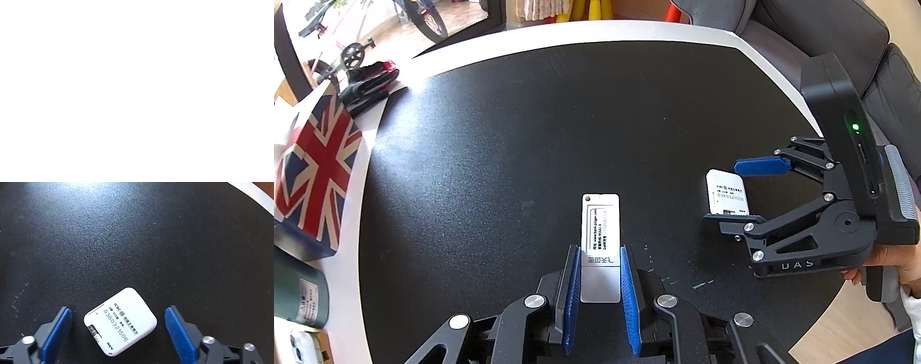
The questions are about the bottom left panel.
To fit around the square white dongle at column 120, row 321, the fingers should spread 47mm.
